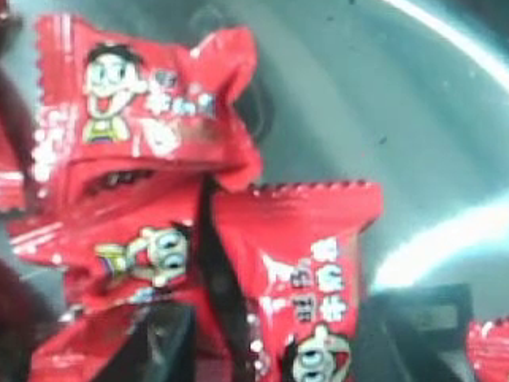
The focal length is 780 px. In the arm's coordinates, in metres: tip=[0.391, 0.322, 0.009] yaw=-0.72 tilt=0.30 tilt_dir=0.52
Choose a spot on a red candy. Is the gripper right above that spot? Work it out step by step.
Red candy: at (287, 236)
Spot straight below the gripper: (278, 349)
Gap right in the picture ≈ 0.002 m
Gap up in the picture ≈ 0.016 m
Picture right, in the arm's axes = (cos(yaw), sin(yaw)) = (cos(-0.72), sin(-0.72)) = (0.752, -0.659)
Picture up, in the arm's axes = (-sin(yaw), cos(yaw)) = (0.659, 0.752)
Move = gap right × picture right + gap up × picture up = 0.002 × (0.752, -0.659) + 0.016 × (0.659, 0.752) = (0.012, 0.011) m
Goal = tip + move = (0.391, 0.322) + (0.012, 0.011) = (0.403, 0.333) m
Length of the move = √(0.012² + 0.011²) = 0.016 m
Lined up (within 0.02 m)? 0.016 < 0.02, so yes
